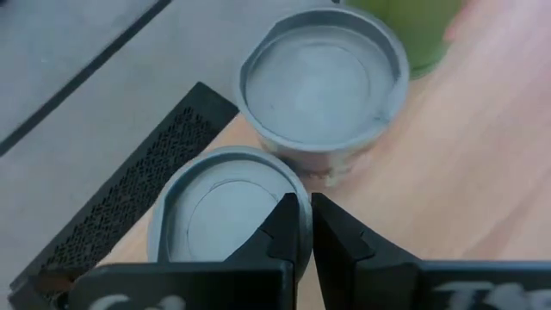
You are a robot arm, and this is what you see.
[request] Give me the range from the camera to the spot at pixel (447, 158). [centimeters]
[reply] 13.7
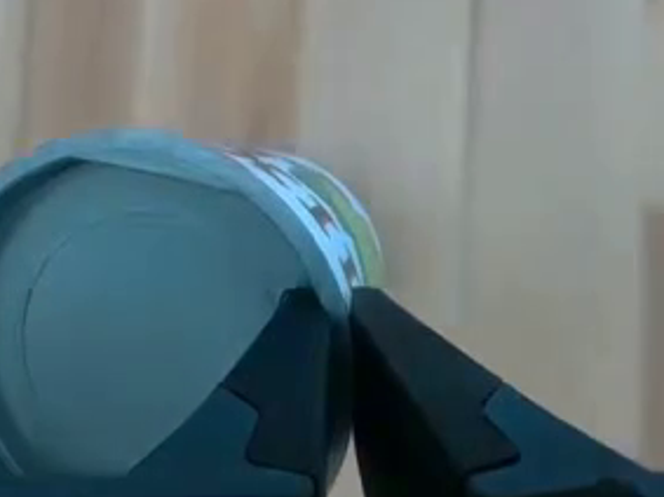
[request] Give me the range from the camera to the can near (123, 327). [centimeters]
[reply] 11.4
